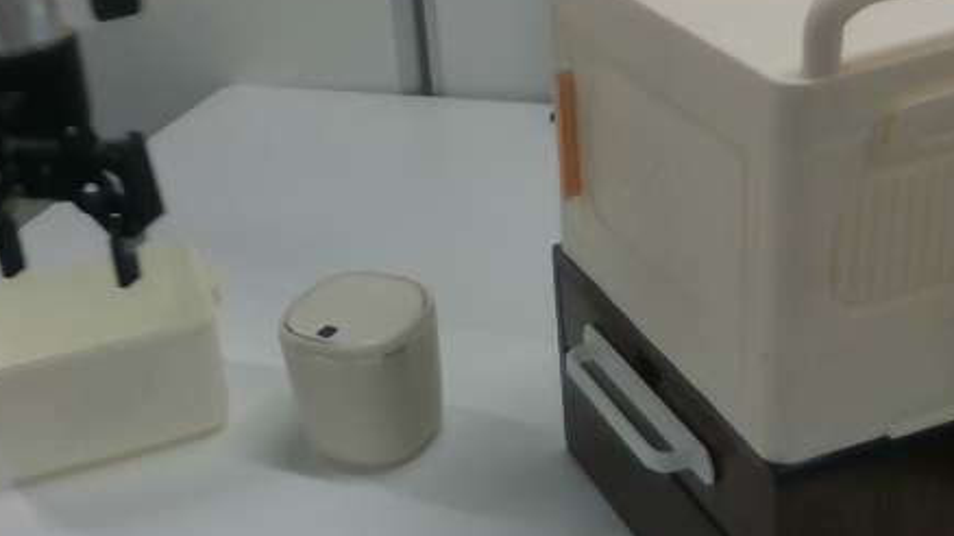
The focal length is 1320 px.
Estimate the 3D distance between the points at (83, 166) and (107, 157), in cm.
2.2
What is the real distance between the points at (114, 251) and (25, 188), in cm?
7.2
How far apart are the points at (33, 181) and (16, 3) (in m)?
0.13
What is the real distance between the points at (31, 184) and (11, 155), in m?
0.02
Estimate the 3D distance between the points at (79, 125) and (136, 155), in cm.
4.0
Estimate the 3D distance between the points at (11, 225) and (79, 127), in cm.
11.3
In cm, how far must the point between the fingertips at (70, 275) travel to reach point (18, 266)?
4.3
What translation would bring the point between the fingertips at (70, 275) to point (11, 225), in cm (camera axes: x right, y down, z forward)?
-4.2, -3.5, 0.3
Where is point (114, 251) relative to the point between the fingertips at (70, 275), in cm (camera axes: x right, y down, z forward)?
3.8, -1.3, -3.7
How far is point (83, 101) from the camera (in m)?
0.84
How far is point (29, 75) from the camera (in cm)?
80.7
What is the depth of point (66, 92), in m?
0.83
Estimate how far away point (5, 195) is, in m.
0.88
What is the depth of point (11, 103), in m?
0.81
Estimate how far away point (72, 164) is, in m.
0.85
